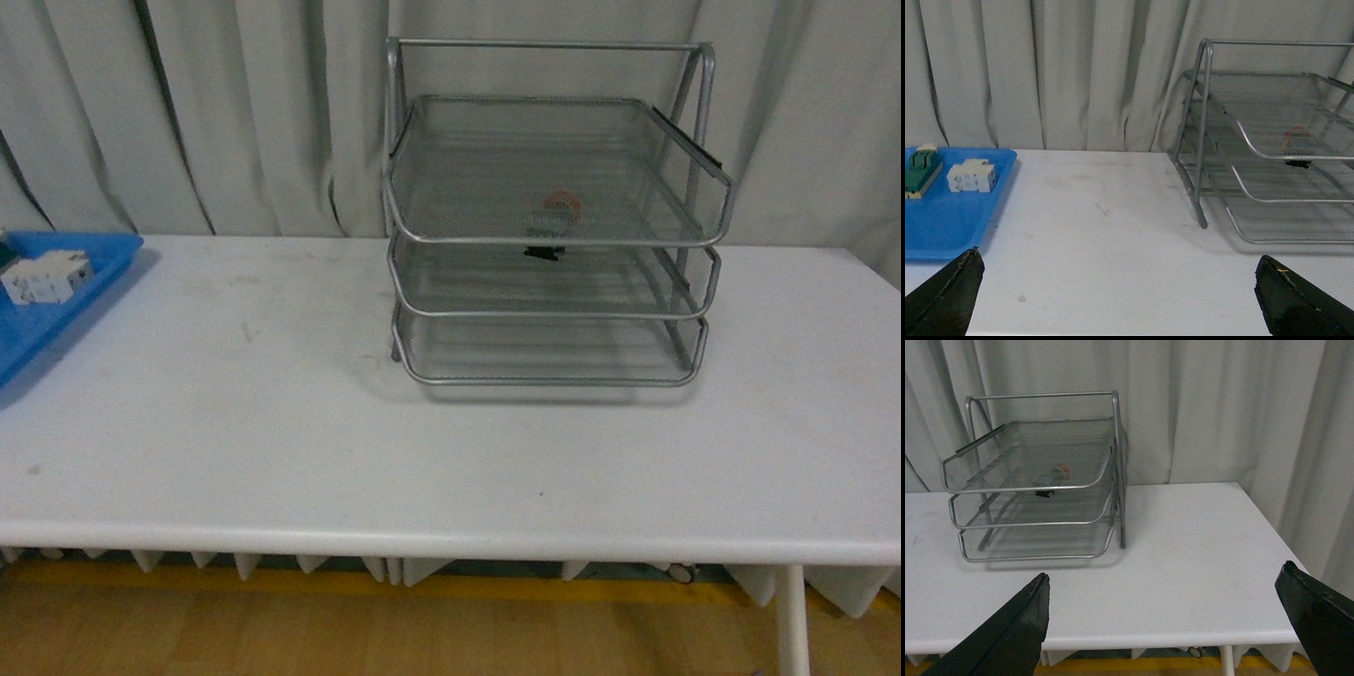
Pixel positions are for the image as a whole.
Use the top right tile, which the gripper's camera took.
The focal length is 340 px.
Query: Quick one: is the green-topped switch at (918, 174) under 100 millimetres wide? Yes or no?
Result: Yes
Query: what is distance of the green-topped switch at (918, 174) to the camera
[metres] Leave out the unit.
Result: 0.609
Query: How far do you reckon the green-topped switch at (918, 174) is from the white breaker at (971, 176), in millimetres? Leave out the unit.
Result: 101
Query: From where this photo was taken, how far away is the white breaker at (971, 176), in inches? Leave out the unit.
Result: 23.6
